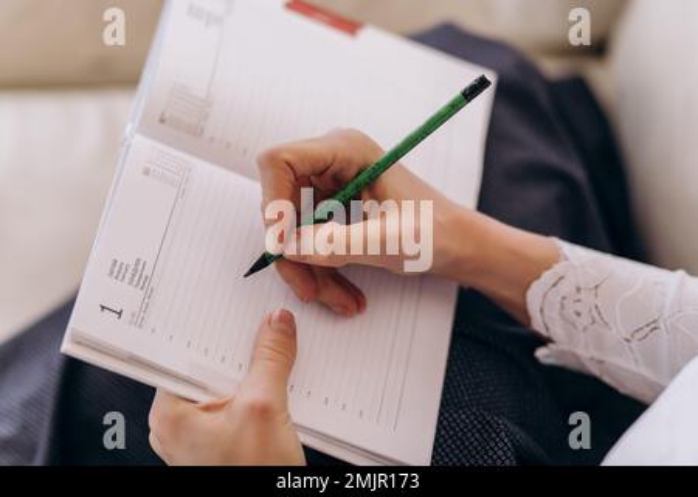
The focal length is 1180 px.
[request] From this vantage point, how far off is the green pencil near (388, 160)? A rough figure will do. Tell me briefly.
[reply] Looks like 632 millimeters.
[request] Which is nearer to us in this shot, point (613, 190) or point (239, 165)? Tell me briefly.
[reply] Going with point (239, 165).
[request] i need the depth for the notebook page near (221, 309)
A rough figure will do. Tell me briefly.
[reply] Looks like 632 millimeters.
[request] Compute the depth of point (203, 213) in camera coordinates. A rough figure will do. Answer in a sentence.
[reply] That's 645 millimeters.
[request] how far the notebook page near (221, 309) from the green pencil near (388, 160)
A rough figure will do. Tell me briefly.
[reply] Around 120 millimeters, point to point.
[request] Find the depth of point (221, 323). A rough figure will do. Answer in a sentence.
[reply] I'd say 630 millimeters.
